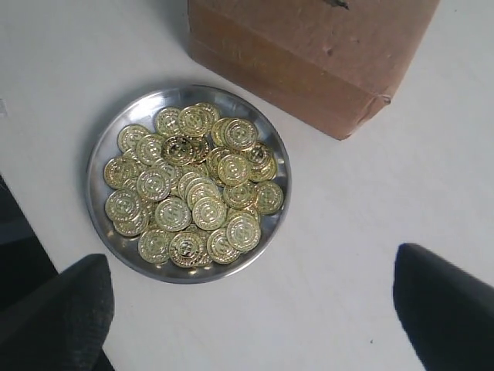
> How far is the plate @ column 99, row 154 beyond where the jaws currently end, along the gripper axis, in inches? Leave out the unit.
10.6
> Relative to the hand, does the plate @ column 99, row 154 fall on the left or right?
left
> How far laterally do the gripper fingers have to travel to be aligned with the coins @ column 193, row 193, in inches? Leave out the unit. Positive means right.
-2.0
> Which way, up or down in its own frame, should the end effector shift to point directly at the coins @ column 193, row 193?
down
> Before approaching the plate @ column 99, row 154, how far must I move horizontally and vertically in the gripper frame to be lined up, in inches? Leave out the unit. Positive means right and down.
(-5.7, 1.8)
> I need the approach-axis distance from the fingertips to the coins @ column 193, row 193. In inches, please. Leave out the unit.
9.9
